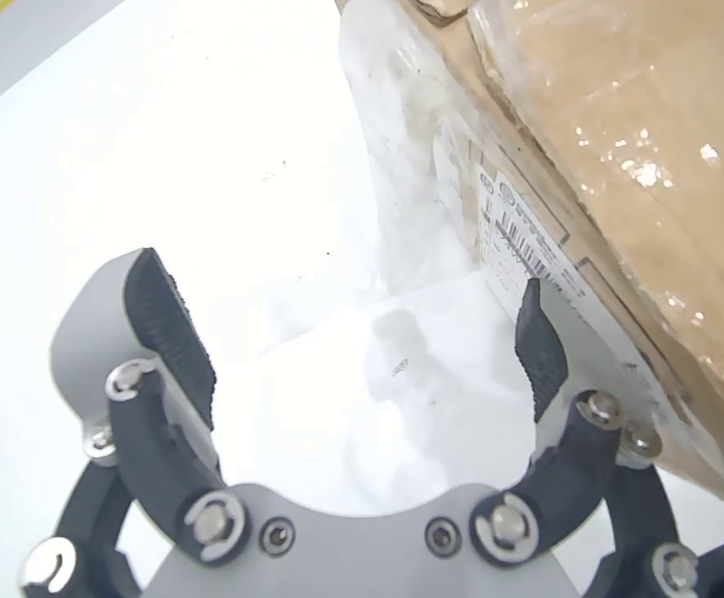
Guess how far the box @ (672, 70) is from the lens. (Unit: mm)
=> 68 mm.
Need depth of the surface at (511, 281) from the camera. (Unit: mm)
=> 168 mm.
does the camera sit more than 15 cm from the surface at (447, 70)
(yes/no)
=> No.
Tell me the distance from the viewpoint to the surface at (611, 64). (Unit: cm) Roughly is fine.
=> 7 cm.
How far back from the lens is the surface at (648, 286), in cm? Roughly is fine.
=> 6 cm.
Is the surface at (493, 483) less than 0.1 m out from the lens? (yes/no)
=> No.
